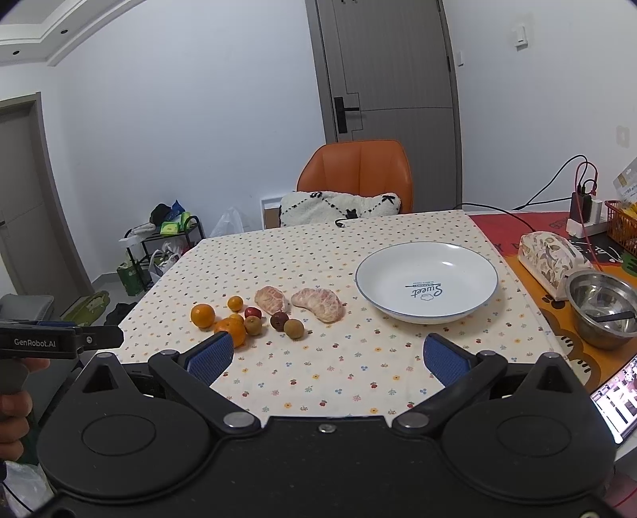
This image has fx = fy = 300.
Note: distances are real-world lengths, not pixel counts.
The distance separating the spot at (313, 55) and the spot at (101, 295) is roughly 2.58 metres.
The vector from the spot at (177, 94) to the spot at (312, 284) has a length of 1.92 metres.
Depth comparison of the spot at (312, 284) and the spot at (177, 94): the farther is the spot at (177, 94).
The camera is separated from the spot at (227, 382) by 0.32 metres.
Comparing the spot at (313, 55) and the spot at (101, 295), the more distant object is the spot at (101, 295).
